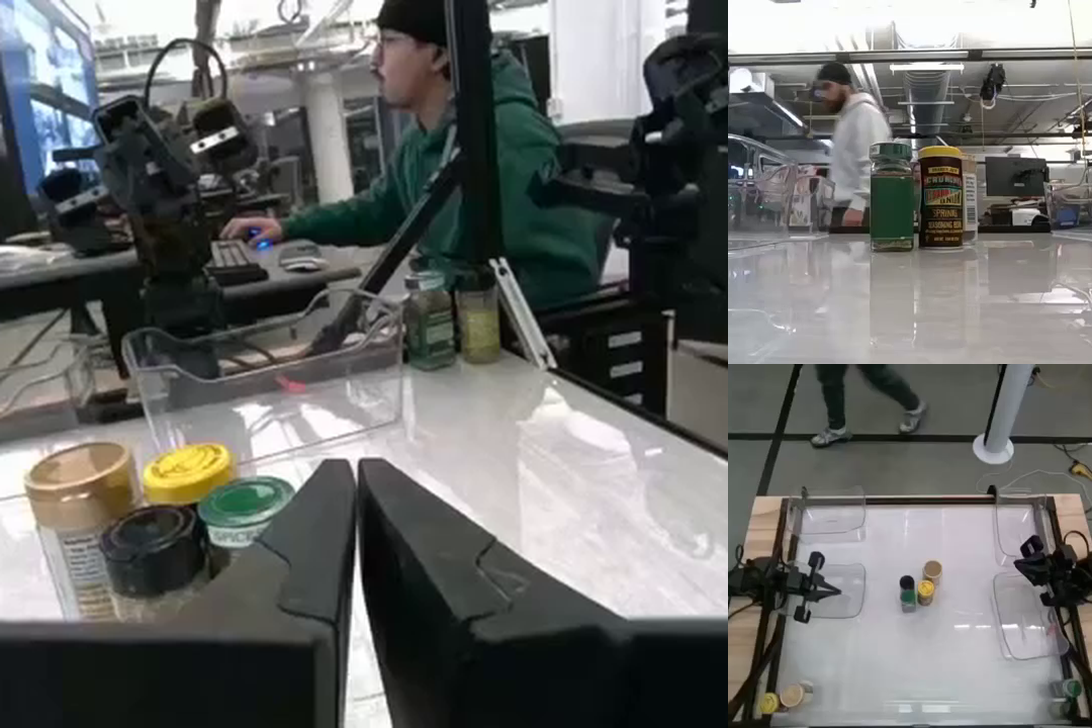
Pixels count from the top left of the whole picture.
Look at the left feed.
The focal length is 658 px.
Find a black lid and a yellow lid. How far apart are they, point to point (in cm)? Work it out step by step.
Black lid: pixel (148, 545), depth ≈ 28.1 cm
Yellow lid: pixel (182, 472), depth ≈ 33.9 cm
Difference across the image ≈ 2.3 cm
Depth difference = 33.9 - 28.1 = 5.8 cm
Distance = √(difference across the image² + depth difference²) = √(2.3² + 5.8²) = 6.2 cm
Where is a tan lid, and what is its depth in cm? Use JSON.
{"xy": [81, 486], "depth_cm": 33.4}
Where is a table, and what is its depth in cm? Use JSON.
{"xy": [573, 516], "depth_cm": 44.4}
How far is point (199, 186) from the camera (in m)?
0.608
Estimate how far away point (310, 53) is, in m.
4.126
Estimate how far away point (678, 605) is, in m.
0.348
